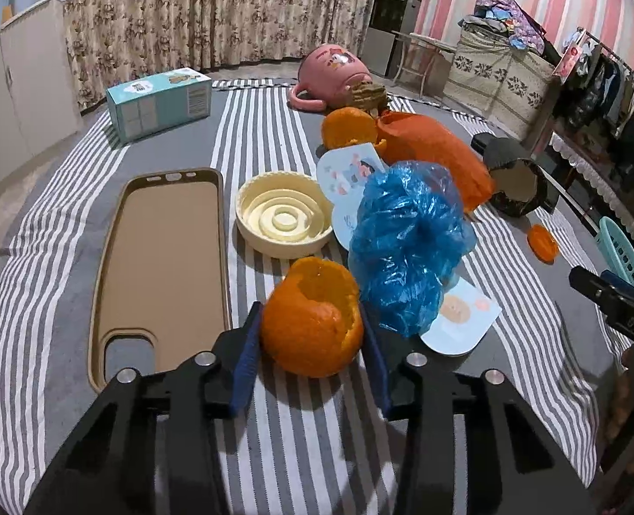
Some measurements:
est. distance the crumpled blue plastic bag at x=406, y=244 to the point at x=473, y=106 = 223 centimetres
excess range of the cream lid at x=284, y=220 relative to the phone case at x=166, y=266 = 3 centimetres
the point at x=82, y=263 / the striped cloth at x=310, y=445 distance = 16 centimetres
